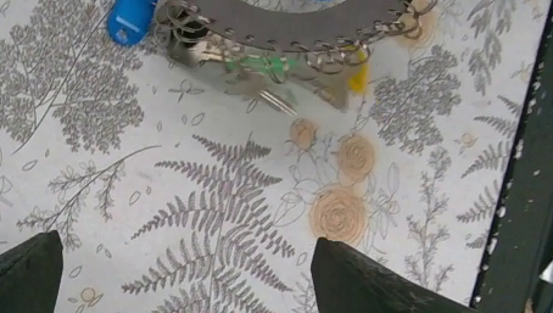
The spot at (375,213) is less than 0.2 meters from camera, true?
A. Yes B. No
B.
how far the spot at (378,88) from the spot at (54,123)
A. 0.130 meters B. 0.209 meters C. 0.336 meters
B.
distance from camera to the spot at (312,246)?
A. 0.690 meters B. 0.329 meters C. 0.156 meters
B.
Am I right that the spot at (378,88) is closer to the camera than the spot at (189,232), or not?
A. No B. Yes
A.
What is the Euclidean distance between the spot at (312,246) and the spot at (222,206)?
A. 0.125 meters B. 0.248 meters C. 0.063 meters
C.
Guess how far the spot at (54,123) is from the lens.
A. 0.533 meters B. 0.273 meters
B.
